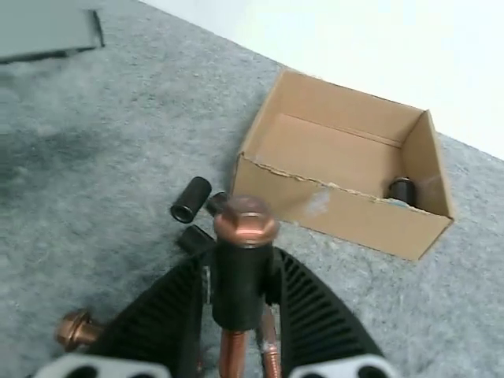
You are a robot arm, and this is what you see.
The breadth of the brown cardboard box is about 5.9 in.
